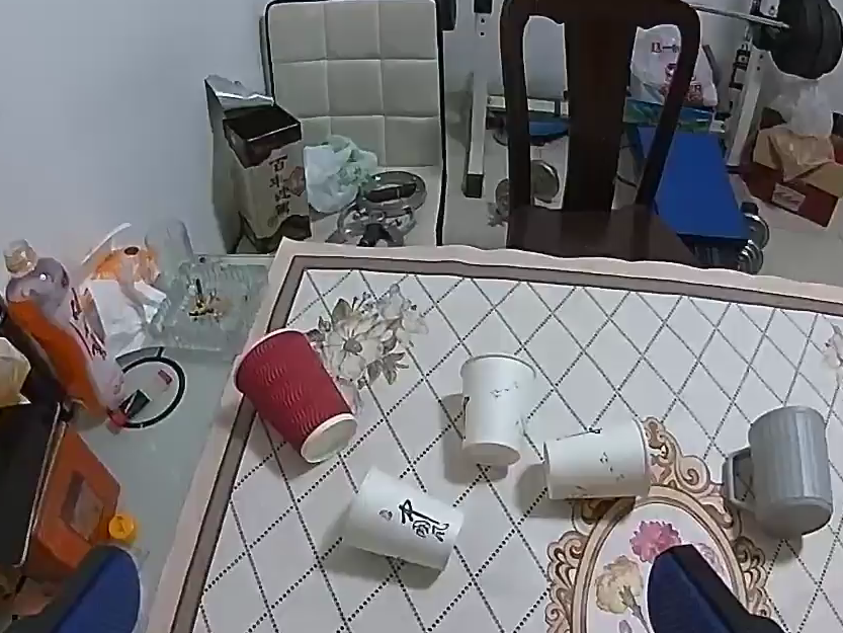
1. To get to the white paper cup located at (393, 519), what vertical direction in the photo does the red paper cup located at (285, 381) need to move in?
down
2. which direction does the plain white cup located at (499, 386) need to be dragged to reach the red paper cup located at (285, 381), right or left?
left
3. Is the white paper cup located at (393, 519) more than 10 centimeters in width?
no
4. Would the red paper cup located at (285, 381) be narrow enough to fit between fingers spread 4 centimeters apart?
no
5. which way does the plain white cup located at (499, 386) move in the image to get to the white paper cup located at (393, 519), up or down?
down
